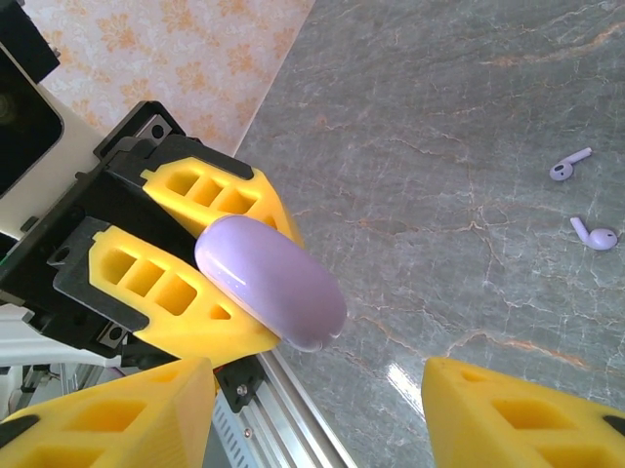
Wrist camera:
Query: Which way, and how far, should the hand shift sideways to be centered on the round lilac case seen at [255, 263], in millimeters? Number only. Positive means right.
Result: -16
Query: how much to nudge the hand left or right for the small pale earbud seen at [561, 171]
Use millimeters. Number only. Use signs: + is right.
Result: 187
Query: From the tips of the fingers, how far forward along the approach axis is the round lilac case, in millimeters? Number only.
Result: 18
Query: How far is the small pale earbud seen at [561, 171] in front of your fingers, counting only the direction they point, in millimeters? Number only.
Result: 212
